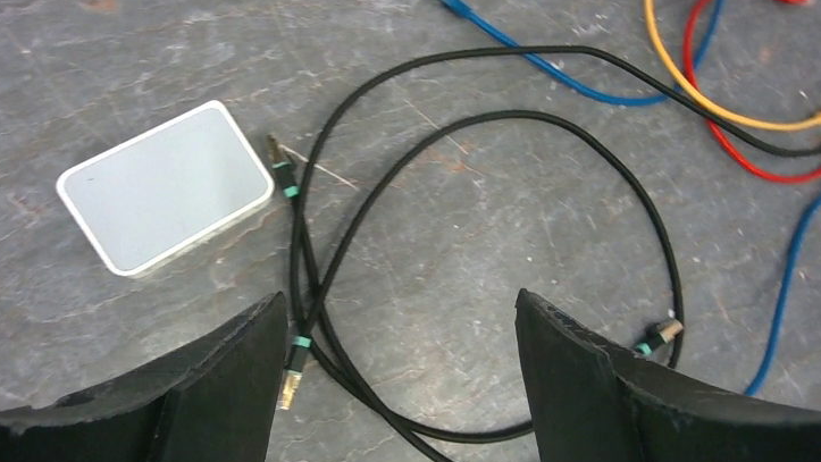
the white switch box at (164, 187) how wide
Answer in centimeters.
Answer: 7.2 centimeters
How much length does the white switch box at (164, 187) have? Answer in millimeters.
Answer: 104 millimeters
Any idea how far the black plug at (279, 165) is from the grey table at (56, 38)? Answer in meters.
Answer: 0.157 meters
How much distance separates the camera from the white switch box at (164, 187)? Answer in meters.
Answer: 0.285 meters
